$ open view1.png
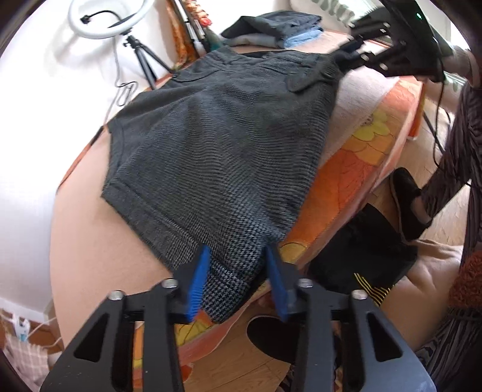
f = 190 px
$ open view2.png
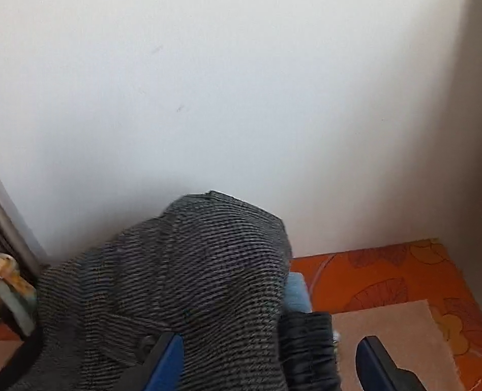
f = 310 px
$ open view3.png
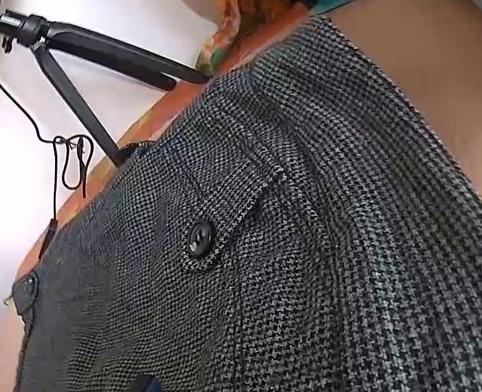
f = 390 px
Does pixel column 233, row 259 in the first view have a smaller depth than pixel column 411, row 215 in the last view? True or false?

false

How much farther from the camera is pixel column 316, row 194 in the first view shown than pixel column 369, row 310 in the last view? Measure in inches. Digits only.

2.6

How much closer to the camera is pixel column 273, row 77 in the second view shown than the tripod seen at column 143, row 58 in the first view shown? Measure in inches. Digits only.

4.1

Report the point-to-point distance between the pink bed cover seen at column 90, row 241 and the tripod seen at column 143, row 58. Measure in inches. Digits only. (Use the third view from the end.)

18.1

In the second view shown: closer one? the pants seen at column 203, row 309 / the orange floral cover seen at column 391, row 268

pants

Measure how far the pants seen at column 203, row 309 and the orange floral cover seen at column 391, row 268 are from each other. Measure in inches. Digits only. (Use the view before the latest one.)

9.5

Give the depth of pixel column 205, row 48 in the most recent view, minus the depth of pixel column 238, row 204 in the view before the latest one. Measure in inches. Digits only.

5.9

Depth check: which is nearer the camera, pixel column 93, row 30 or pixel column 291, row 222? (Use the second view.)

pixel column 93, row 30

